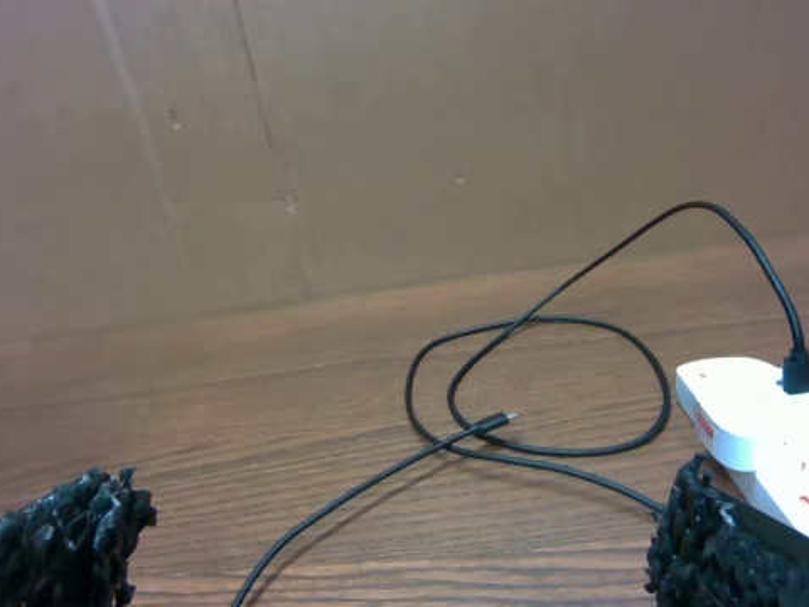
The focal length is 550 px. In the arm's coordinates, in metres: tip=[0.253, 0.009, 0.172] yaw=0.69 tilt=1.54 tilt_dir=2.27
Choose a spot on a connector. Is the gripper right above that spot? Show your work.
Connector: pixel (801, 368)
Where the gripper would land: below the picture
Error right in the picture ≈ 0.182 m
Error up in the picture ≈ 0.160 m
Picture right, in the arm's axes = (cos(yaw), sin(yaw)) = (cos(0.69), sin(0.69)) = (0.771, 0.637)
Picture up, in the arm's axes = (-sin(yaw), cos(yaw)) = (-0.637, 0.771)
Move = error right * picture right + error up * picture up = 0.182 * (0.771, 0.637) + 0.160 * (-0.637, 0.771) = (0.038, 0.239) m
New position = tip + move = (0.253, 0.009) + (0.038, 0.239) = (0.291, 0.248) m
Distance to move = sqrt(0.038^2 + 0.239^2) = 0.242 m
Lined up (within 0.02 m)? 0.242 >= 0.02, so no
